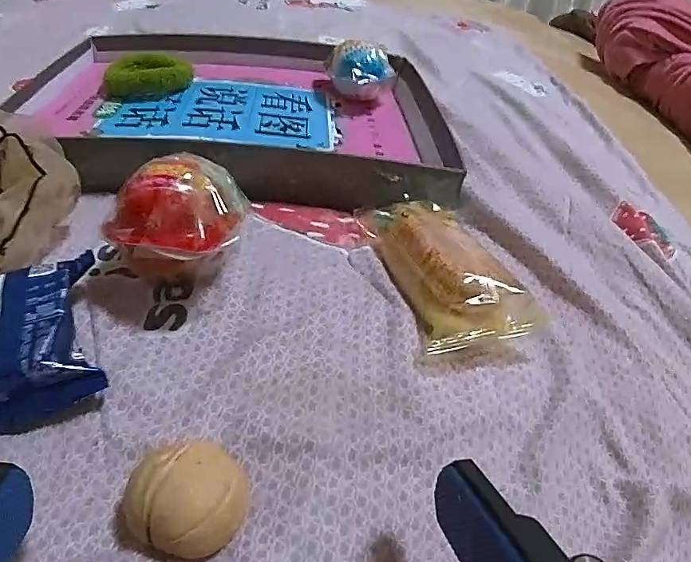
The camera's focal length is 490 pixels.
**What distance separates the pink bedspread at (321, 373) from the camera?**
I'd say 16.9 cm.

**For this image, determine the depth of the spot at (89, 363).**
It's about 15.5 cm away.

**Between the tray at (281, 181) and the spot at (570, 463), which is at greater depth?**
The tray at (281, 181), by depth.

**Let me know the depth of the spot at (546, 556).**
Depth: 7.5 cm.

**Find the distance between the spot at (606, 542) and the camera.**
Estimated at 13.8 cm.

